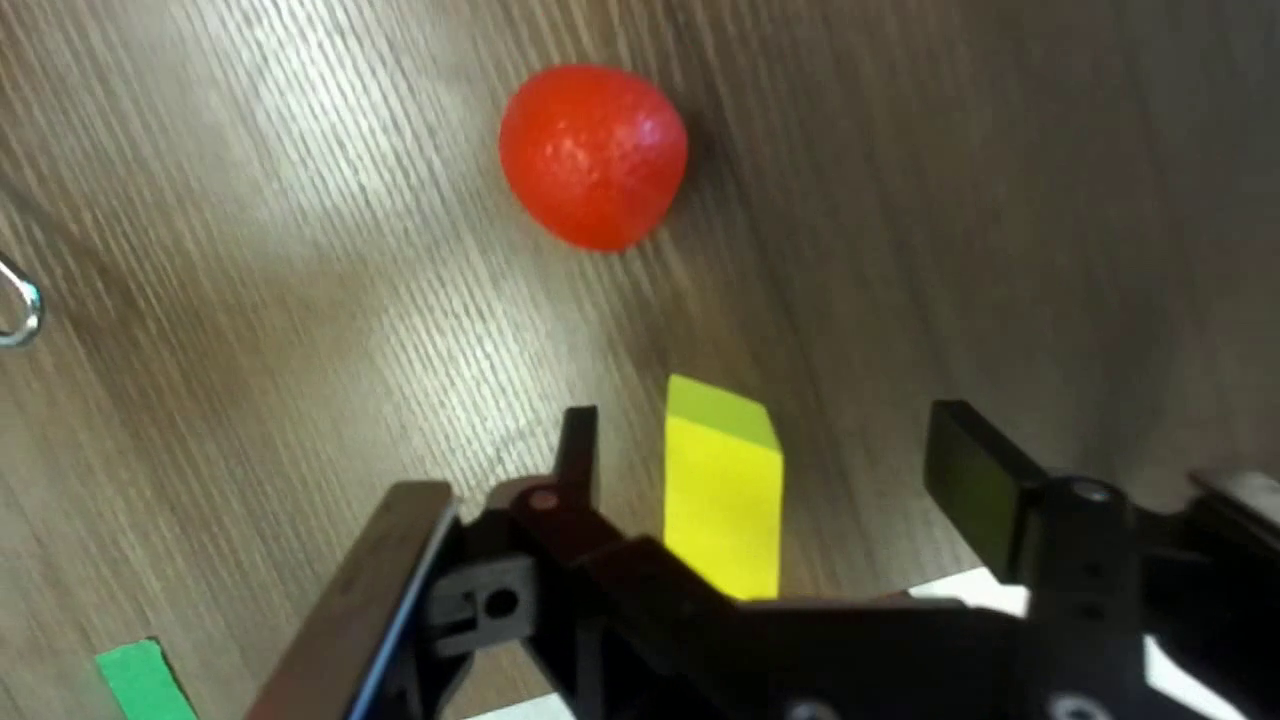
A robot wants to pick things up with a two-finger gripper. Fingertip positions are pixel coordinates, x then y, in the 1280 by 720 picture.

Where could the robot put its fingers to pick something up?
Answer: [[563, 278], [632, 31]]

